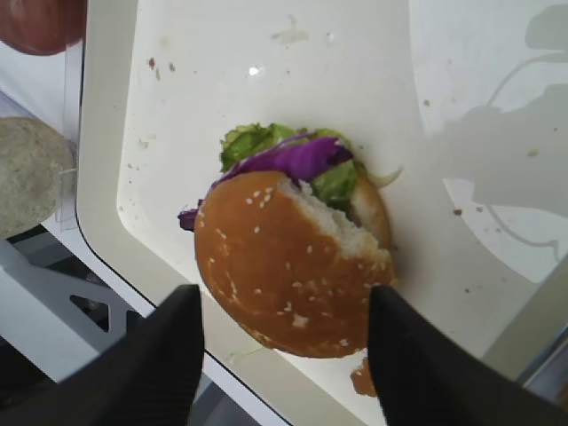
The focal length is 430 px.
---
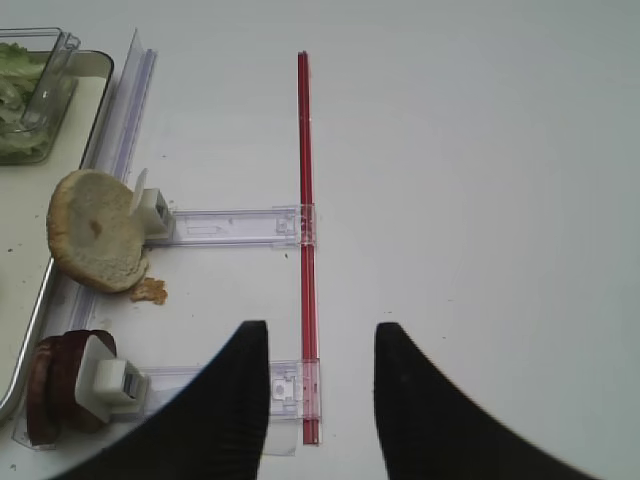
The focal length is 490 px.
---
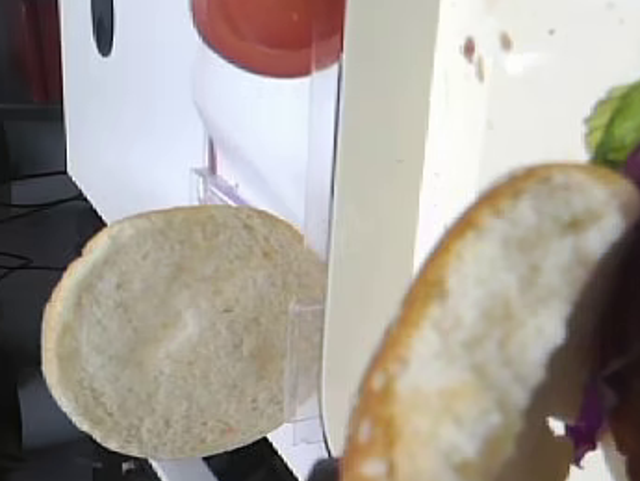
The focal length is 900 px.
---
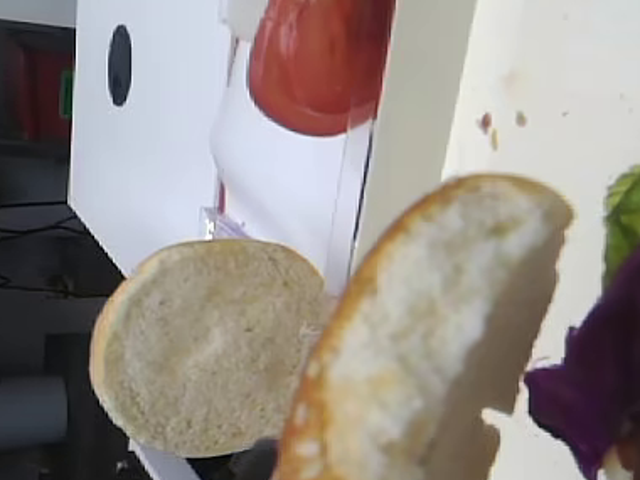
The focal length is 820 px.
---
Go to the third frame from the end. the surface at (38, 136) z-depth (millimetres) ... 432
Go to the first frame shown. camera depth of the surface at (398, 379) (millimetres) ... 94
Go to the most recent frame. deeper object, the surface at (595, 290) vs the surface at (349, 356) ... surface at (595, 290)
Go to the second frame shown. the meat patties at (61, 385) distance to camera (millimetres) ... 276
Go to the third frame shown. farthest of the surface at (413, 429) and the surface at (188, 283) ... surface at (188, 283)
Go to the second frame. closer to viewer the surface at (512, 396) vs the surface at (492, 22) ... surface at (512, 396)
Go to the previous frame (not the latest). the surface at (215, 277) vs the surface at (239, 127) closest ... surface at (215, 277)
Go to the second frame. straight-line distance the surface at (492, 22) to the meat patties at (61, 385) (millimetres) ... 569
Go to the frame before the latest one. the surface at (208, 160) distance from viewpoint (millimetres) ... 431
